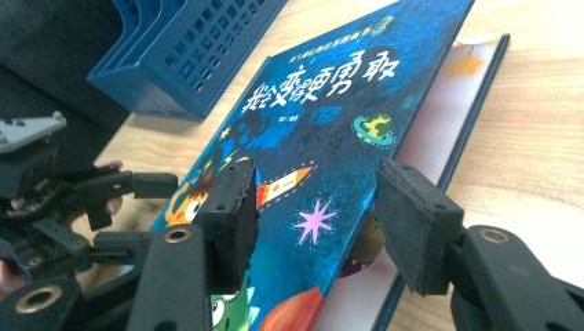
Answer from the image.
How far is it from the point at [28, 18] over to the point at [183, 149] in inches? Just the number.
41.4

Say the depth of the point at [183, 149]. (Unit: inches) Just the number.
13.2

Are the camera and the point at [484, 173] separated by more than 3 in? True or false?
true

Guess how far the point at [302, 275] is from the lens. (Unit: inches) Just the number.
3.8

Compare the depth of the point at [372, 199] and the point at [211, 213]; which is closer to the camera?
point at [211, 213]

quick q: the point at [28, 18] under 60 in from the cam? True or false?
true

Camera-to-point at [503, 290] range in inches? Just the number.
2.0

